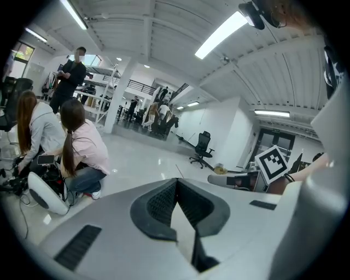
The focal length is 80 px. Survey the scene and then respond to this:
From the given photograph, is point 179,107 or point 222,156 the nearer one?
point 222,156

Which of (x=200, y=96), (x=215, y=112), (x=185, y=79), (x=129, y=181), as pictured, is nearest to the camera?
(x=129, y=181)

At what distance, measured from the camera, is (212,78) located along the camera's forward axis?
1986 mm

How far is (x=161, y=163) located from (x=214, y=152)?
6.331 ft

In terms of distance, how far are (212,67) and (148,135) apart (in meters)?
2.90

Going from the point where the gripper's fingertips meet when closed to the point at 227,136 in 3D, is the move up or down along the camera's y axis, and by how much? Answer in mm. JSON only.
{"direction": "up", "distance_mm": 142}

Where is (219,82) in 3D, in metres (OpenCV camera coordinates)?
(1.423, -1.847, 2.140)

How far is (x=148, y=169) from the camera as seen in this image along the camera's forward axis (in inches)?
56.52

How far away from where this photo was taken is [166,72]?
88.76 inches

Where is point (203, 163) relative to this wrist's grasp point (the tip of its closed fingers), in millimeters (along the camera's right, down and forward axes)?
(996, 815, 2702)

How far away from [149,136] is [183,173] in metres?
1.69

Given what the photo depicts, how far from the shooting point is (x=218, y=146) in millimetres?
2670

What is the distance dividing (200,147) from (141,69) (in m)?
7.08

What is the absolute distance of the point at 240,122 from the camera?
245.4cm

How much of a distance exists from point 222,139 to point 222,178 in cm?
286.8

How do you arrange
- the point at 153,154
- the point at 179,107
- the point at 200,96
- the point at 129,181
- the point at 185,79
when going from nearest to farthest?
1. the point at 129,181
2. the point at 153,154
3. the point at 185,79
4. the point at 200,96
5. the point at 179,107

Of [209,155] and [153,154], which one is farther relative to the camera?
[209,155]

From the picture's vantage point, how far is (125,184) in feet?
2.96

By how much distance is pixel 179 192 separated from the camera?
0.312 ft

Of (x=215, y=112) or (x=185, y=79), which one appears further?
(x=215, y=112)

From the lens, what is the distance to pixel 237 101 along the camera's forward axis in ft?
7.48

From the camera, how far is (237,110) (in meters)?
2.31

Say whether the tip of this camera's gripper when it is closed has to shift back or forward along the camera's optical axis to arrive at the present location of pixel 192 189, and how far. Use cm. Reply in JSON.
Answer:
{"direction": "back", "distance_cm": 3.3}

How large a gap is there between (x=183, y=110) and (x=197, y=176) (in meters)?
5.35

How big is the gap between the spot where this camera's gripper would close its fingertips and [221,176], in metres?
0.13

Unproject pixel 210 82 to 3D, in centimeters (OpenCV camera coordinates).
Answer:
(121.1, -194.0, 234.9)

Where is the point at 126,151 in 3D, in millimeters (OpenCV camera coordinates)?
(-1111, 274, 1692)
